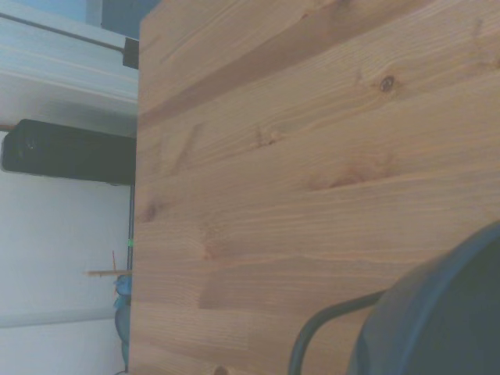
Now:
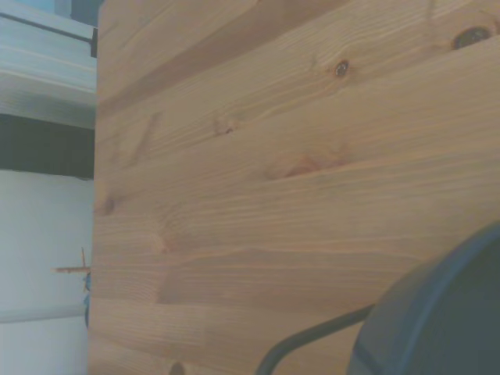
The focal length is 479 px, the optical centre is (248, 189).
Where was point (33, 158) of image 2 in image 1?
[66, 164]
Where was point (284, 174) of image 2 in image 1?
[329, 185]
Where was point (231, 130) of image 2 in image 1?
[274, 141]
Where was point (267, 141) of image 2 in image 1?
[311, 153]
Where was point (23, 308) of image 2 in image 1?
[56, 311]
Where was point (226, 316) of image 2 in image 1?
[270, 321]
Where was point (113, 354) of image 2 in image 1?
[155, 356]
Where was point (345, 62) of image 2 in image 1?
[391, 78]
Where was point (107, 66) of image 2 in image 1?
[148, 78]
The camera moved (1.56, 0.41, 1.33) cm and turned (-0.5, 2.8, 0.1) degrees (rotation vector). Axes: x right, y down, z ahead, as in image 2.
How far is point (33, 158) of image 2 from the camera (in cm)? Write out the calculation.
In image 1: (66, 164)
Lens distortion: small
With the camera's turn undone = (66, 164) rotated by (0.5, -2.8, -0.1) degrees = (39, 160)
Shift in x = 39 - 33 = 6 px, too small to triangulate
Estimated depth ≈ 191.5 cm
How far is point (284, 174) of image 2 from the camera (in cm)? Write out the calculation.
In image 1: (329, 185)
Lens distortion: small
With the camera's turn undone = (329, 185) rotated by (0.5, -2.8, -0.1) degrees = (305, 181)
Shift in x = 305 - 284 = 21 px
Pixels from centre = 305 - 248 = 57 px
Depth = (focal length × move right - pixels from centre × move ahead) / shift = (479 × 1.56 - 57 × 1.33) / 21 = (747.24 - 75.81) / 21 = 671.43 / 21 = 32.0 cm
